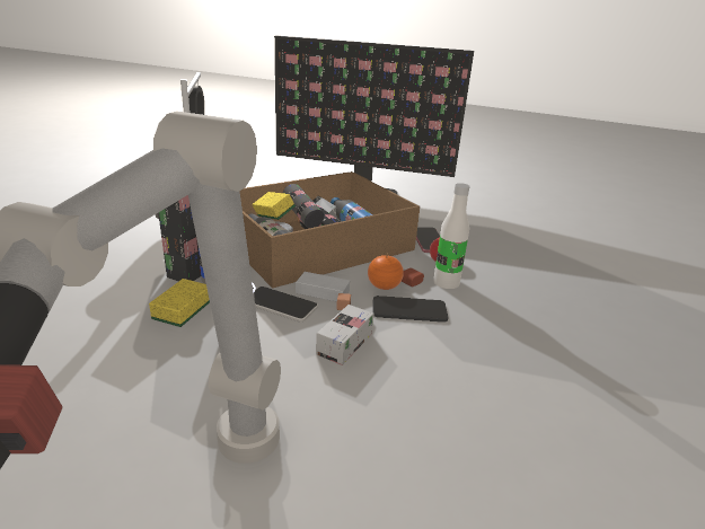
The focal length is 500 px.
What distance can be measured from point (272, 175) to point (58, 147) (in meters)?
0.865

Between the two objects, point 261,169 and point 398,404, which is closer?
point 398,404

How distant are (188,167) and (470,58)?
1.122 meters

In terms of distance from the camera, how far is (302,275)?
42.73 inches

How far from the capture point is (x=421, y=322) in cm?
100.5

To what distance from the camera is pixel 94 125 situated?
2223 millimetres

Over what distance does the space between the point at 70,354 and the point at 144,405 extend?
19.9 cm

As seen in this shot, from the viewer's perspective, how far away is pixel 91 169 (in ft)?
5.588

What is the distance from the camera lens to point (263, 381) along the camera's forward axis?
63.0 centimetres

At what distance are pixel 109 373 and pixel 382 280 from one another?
0.542m

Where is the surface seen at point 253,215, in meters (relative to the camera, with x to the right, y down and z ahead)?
(-0.247, -0.120, 1.251)

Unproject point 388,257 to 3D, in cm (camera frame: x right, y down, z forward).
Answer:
(7.8, -1.5, 108.7)

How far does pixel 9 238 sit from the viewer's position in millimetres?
428

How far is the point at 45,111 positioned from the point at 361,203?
1.881 m

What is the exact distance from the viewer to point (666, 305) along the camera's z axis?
1.118 meters

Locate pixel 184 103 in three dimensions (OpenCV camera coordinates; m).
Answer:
(-0.393, -0.377, 1.177)

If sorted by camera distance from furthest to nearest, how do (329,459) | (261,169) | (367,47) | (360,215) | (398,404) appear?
(261,169)
(367,47)
(360,215)
(398,404)
(329,459)

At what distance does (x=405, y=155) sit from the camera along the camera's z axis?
1.519m

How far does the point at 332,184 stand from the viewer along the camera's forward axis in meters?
1.424

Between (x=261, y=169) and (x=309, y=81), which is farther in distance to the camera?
(x=261, y=169)

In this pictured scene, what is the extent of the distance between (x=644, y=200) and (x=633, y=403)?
115.0 cm

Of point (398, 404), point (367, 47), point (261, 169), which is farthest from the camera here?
point (261, 169)

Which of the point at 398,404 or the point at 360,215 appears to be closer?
the point at 398,404
